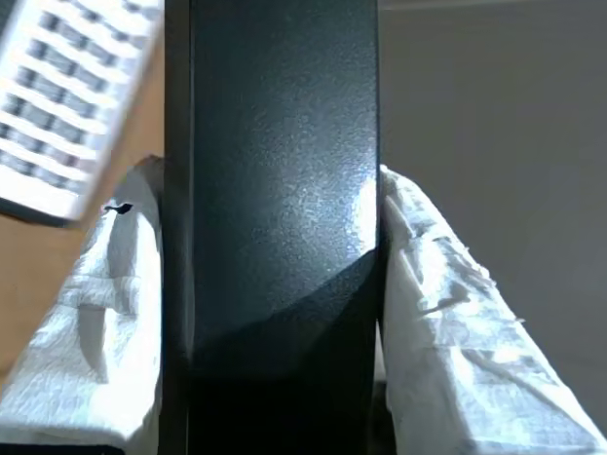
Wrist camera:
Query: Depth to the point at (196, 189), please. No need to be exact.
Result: 88 mm
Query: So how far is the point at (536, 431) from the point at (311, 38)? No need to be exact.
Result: 58 mm
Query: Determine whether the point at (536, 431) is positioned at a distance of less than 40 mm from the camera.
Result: no
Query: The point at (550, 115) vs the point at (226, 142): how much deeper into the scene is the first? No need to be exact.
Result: 815 mm
